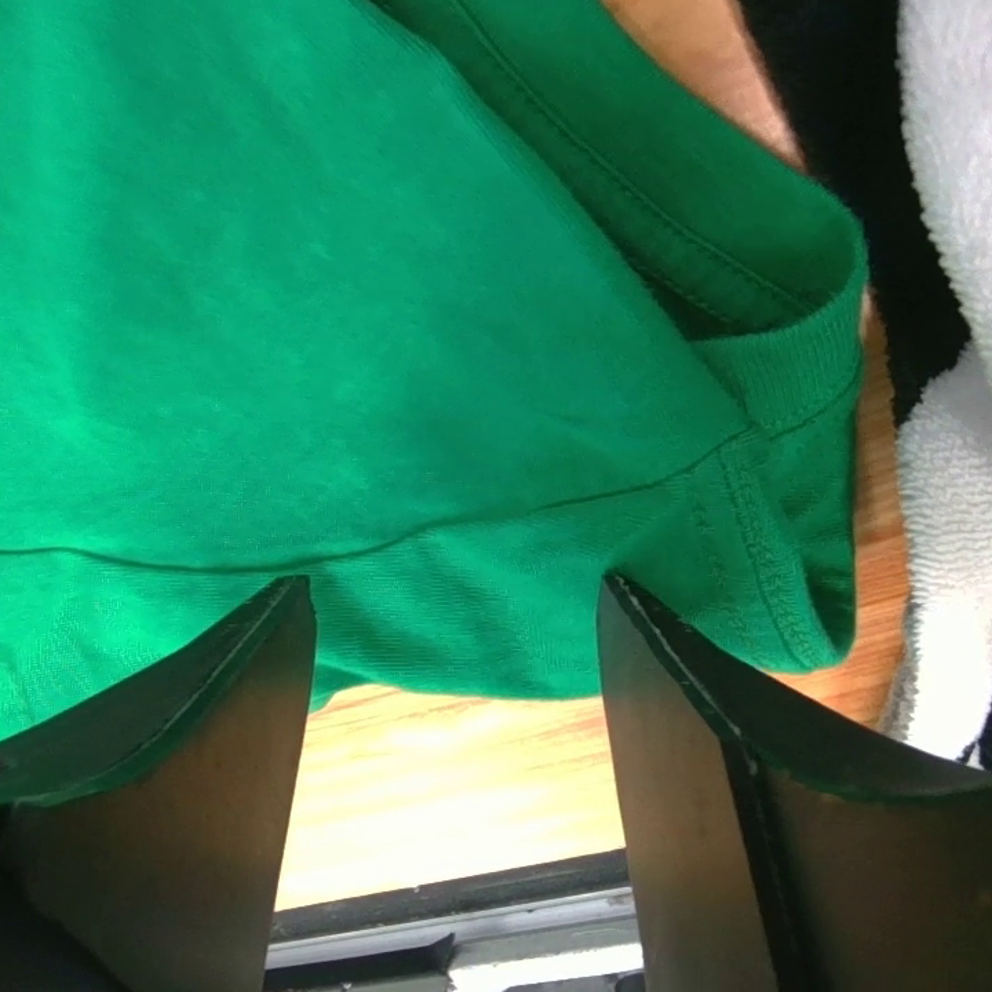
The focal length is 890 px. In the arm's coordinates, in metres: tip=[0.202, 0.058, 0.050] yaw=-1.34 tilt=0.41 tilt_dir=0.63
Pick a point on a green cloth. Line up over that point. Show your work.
Green cloth: at (132, 305)
Spot straight below the gripper: (480, 504)
Offset right in the picture ~ -0.068 m
Offset up in the picture ~ 0.038 m
Picture right, in the arm's axes = (cos(yaw), sin(yaw)) = (cos(-1.34), sin(-1.34)) = (0.229, -0.973)
Picture up, in the arm's axes = (-sin(yaw), cos(yaw)) = (0.973, 0.229)
Move = offset right * picture right + offset up * picture up = -0.068 * (0.229, -0.973) + 0.038 * (0.973, 0.229) = (0.021, 0.075) m
Target = tip + move = (0.202, 0.058) + (0.021, 0.075) = (0.223, 0.133) m
Length of the move = sqrt(0.021**2 + 0.075**2) = 0.078 m
Lined up before moving (within 0.02 m)? 0.078 >= 0.02, so no
